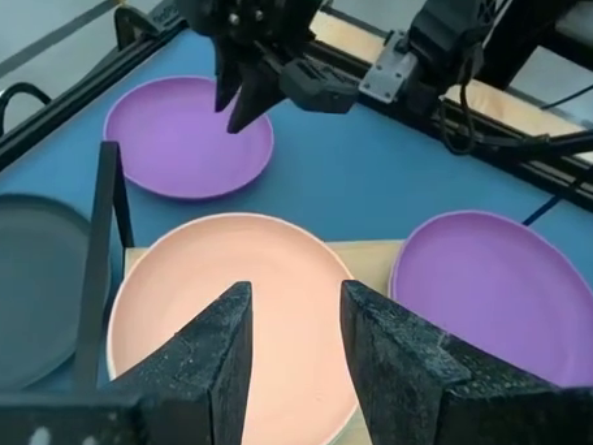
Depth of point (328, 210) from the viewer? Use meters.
That's 0.500 m.
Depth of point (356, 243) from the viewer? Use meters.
That's 0.428 m.
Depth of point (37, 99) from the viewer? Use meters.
That's 1.323 m.
